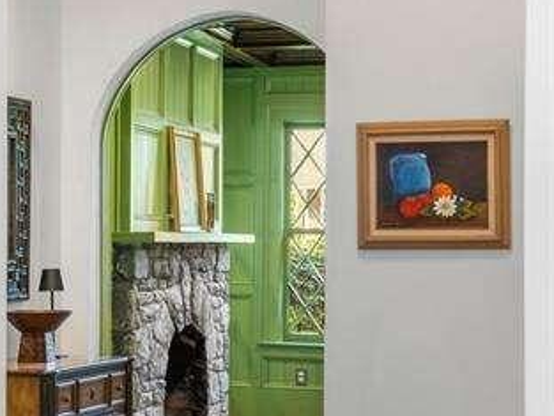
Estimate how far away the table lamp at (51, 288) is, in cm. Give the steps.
Edge pixels: (50, 267), (52, 309)
True size ≈ 16.5 cm
Size in pixels = √((52 − 50)² + (309 − 267)²) = 42 px
Focal length ≈ 1400 px
Distance from the camera = focal length × true size ÷ size in pixels = 1400 × 16.5 ÷ 42 = 550.0 cm
